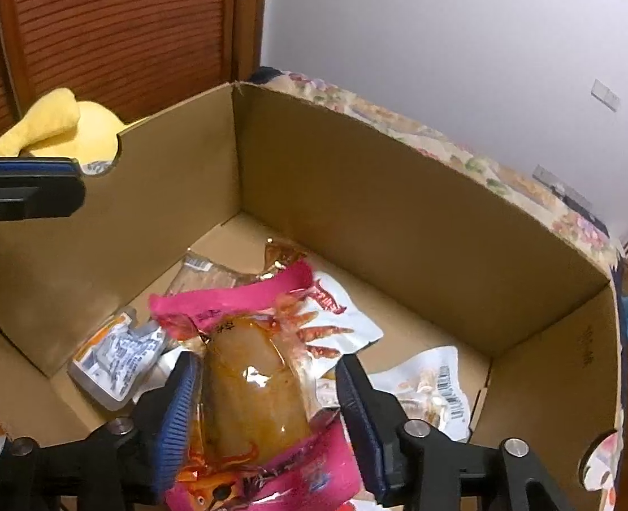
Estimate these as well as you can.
Operator: Distance, pixel (379, 296) to pixel (48, 356)?
[A] 51.9 centimeters
[B] 24.9 centimeters
[C] 11.9 centimeters
[D] 108.1 centimeters
Robot: B
Operator: Camera distance of pixel (481, 34)?
[A] 63.7 centimeters
[B] 131.9 centimeters
[C] 30.8 centimeters
[D] 14.9 centimeters
Robot: B
Operator: Is pixel (48, 356) nearer than 9 centimeters to the camera or not?
[A] Yes
[B] No
Robot: B
Operator: Checking: how far is pixel (509, 437) from my camera right now?
[A] 3.6 centimeters
[B] 16.8 centimeters
[C] 7.8 centimeters
Robot: B
Operator: In this photo, does pixel (324, 242) lie less than 10 centimeters from the point the shot was taken from?
[A] No
[B] Yes
Robot: A
Operator: Pixel (369, 50) or pixel (69, 419), farther from camera?
[A] pixel (69, 419)
[B] pixel (369, 50)
Robot: B
Operator: How far off is pixel (379, 296) from whoever took this picture?
[A] 27.6 centimeters
[B] 51.4 centimeters
Robot: A
Operator: If I drew a straight line from pixel (509, 437) to pixel (481, 34), how long would it be?
[A] 39.5 centimeters
[B] 180.9 centimeters
[C] 84.5 centimeters
[D] 18.5 centimeters
Robot: B
